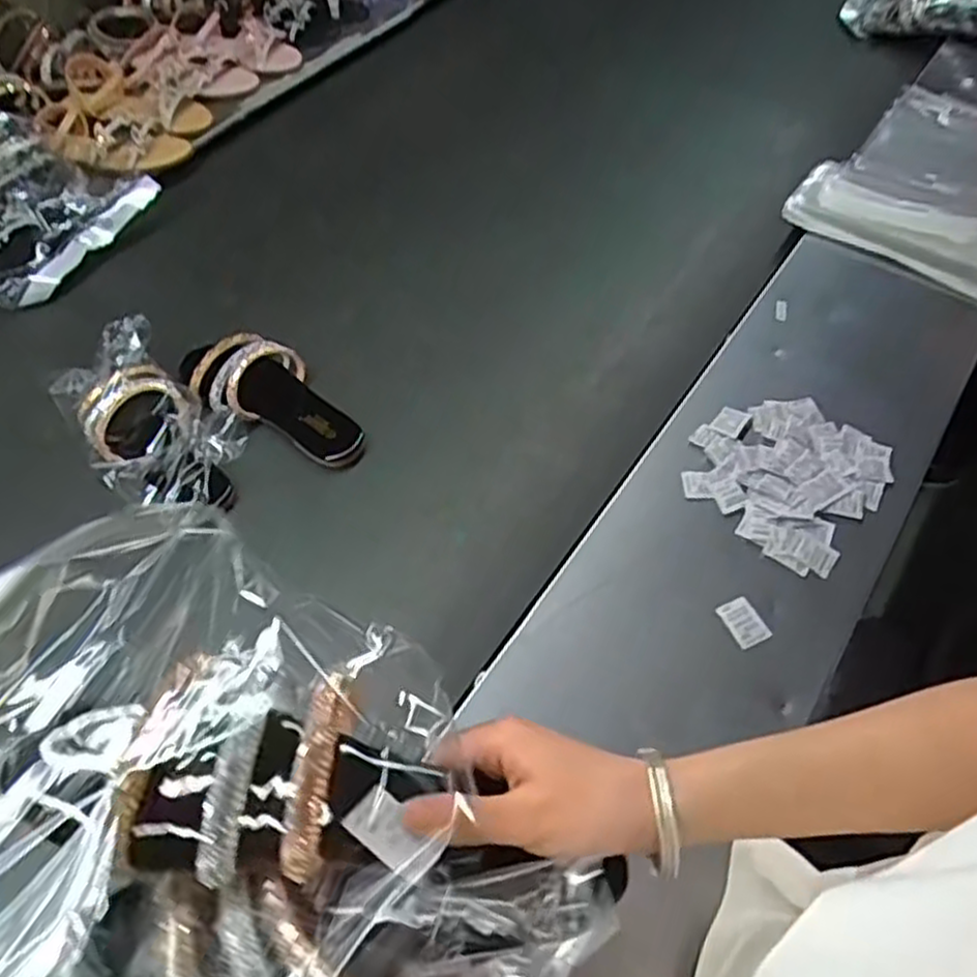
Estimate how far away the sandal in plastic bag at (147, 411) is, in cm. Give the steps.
Endpoints: (96, 353), (234, 503)
True size ≈ 21.4 cm
Size in pixels = √((234 - 96)² + (503 - 353)²) = 204 px
Focal length ≈ 770 px
Depth = focal length · true size / size in pixels = 770 · 21.4 / 204 = 80.8 cm
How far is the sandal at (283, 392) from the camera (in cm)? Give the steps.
Endpoints: (183, 357), (363, 449)
True size ≈ 21.8 cm
Size in pixels = √((363 - 183)² + (449 - 357)²) = 202 px
Depth = focal length · true size / size in pixels = 770 · 21.8 / 202 = 83.1 cm
